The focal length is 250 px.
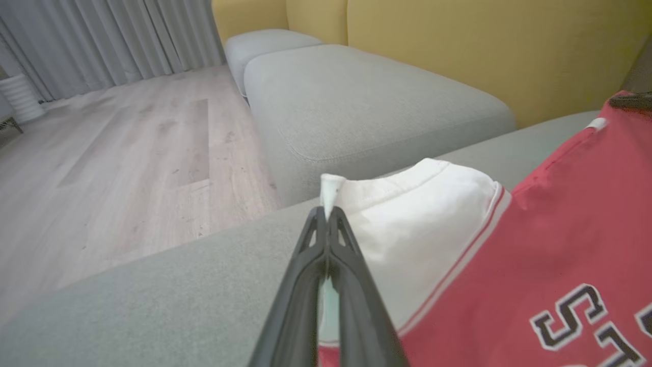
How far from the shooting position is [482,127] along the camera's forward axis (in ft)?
1.76

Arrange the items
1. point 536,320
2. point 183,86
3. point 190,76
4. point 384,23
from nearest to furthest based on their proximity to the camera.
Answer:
1. point 536,320
2. point 384,23
3. point 183,86
4. point 190,76

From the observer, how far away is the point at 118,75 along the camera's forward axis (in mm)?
2643

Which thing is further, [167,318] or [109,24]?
[109,24]

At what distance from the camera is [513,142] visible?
0.39m

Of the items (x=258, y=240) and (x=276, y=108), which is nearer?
(x=258, y=240)

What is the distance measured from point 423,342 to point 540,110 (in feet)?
2.30

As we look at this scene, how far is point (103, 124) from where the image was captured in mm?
1726

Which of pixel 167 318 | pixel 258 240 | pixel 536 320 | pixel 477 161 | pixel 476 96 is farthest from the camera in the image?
pixel 476 96

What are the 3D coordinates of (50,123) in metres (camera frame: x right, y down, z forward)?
(-2.245, -0.576, 1.903)

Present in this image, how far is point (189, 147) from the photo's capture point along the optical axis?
1307 millimetres

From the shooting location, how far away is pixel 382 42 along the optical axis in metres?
1.06

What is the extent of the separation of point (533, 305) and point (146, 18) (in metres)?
3.60

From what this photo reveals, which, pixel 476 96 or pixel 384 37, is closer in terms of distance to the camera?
pixel 476 96

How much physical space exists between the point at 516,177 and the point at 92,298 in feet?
1.62

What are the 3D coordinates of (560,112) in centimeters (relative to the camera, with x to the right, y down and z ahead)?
(56.6, -19.7, 57.6)

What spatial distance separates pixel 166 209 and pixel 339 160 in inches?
30.81

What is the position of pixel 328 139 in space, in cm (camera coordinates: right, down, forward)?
(0.6, -10.8, 48.9)

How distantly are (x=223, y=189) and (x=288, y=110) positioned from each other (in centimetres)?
52.1

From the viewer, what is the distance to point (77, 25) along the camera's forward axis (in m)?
2.29

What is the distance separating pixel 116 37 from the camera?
8.099 feet

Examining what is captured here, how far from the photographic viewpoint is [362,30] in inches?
46.58

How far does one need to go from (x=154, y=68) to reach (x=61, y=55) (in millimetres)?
860
